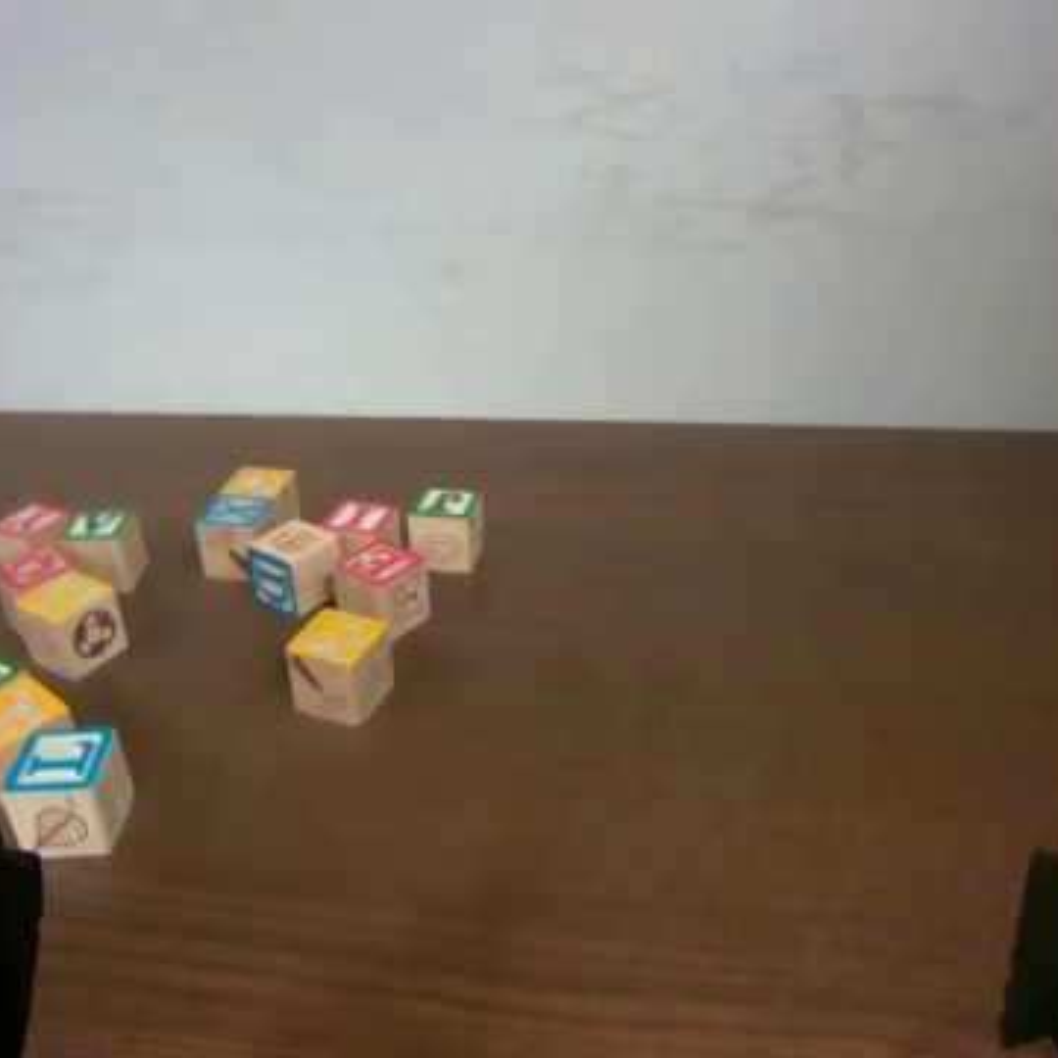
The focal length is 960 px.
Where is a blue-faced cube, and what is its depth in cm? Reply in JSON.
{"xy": [66, 794], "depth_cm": 30.3}
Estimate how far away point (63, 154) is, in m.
0.578
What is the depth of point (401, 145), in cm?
55.5
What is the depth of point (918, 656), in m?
0.399
